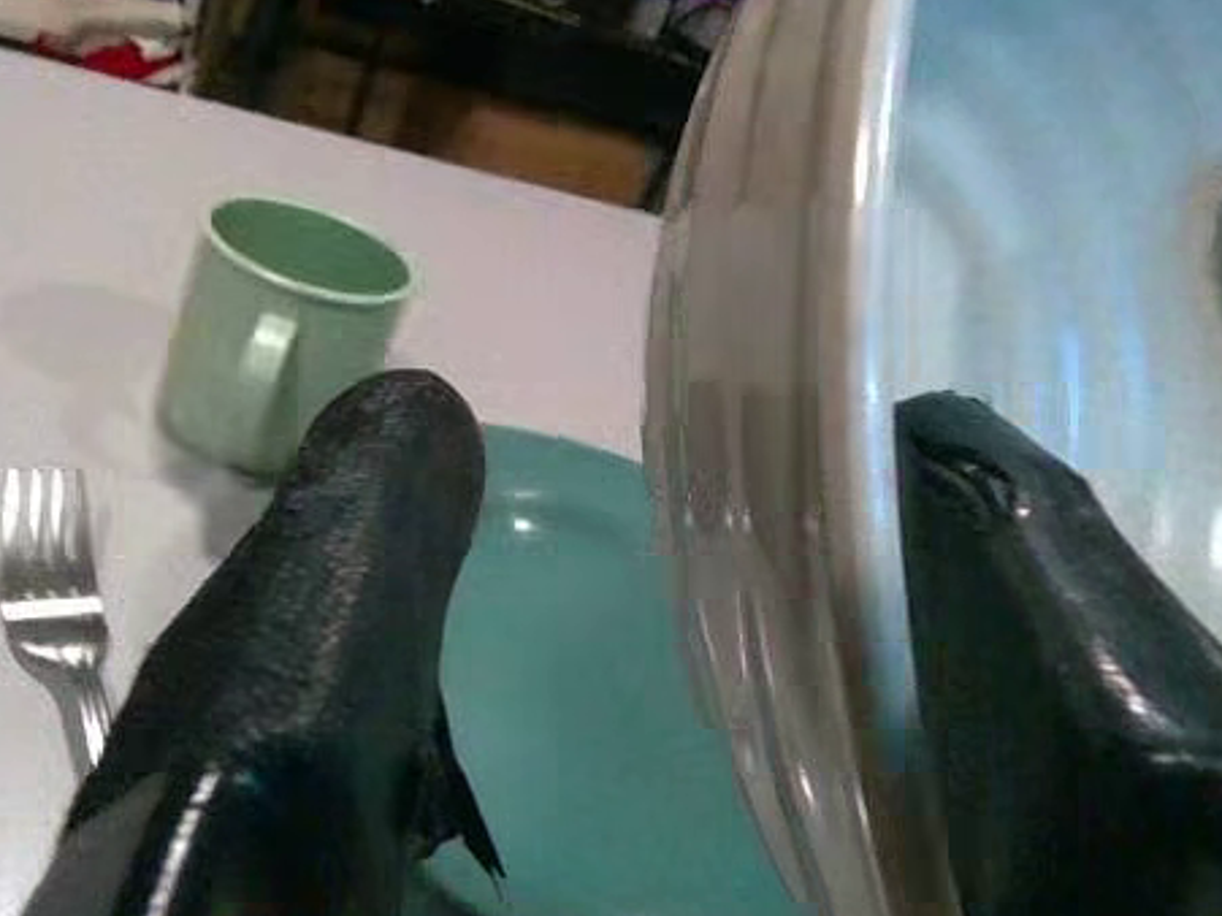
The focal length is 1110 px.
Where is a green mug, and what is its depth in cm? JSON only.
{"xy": [277, 334], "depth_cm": 36.6}
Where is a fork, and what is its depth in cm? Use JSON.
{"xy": [52, 573], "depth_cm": 31.4}
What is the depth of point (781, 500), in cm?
7.9
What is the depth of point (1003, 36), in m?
0.154
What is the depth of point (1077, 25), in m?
0.155
